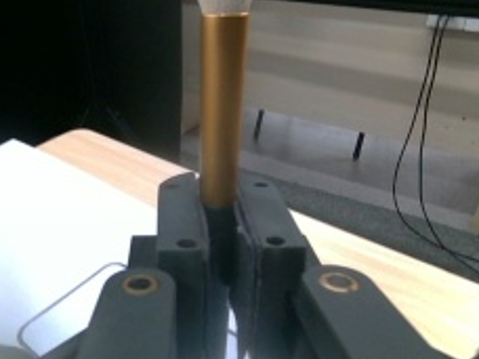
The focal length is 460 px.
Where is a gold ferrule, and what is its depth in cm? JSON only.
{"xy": [225, 28], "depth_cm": 8.0}
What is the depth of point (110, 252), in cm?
38.6
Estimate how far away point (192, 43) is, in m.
1.707
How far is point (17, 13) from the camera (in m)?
1.325
